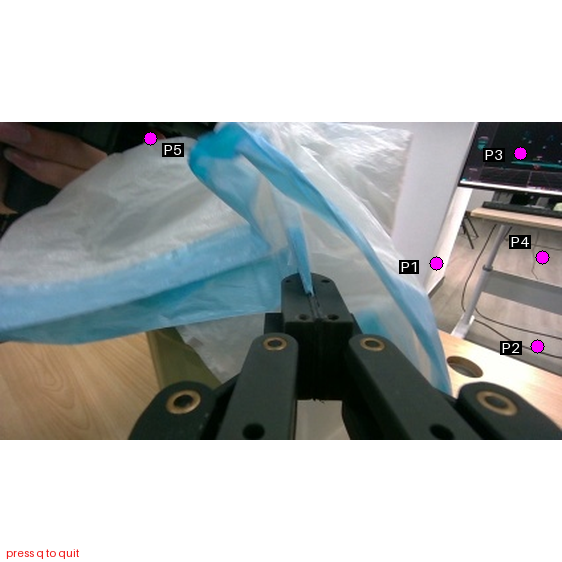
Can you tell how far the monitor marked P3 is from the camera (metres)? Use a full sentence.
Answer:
The estimated depth of the monitor marked P3 from the camera is 1.4 m.
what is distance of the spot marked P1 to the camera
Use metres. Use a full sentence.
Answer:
The estimated depth of the spot marked P1 from the camera is 1.9 m.
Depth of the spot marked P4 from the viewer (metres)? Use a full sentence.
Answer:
From the lens, the spot marked P4 is about 3.3 m away.
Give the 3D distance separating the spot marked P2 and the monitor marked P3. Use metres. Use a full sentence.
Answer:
As the crow flies, the spot marked P2 to the monitor marked P3 is 1.1 m.
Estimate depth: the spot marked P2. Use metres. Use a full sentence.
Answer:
The camera's distance to the spot marked P2 comes out to 1.6 m.
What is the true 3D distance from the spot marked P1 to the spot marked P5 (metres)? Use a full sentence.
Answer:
The vector from the spot marked P1 to the spot marked P5 has a length of 2.1 m.
